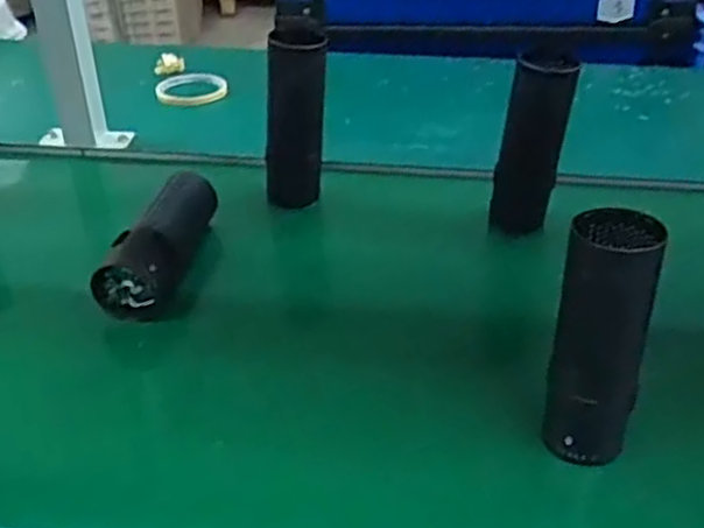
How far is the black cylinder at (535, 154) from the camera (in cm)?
76.3
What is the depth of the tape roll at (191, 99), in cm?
103.6
